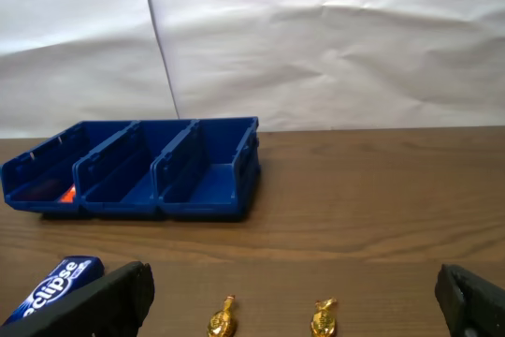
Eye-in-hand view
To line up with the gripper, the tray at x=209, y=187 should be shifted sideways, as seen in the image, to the right.
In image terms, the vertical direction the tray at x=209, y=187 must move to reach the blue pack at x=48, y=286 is down.
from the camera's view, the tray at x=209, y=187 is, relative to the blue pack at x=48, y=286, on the right.
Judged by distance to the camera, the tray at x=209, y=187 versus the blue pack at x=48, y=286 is farther.
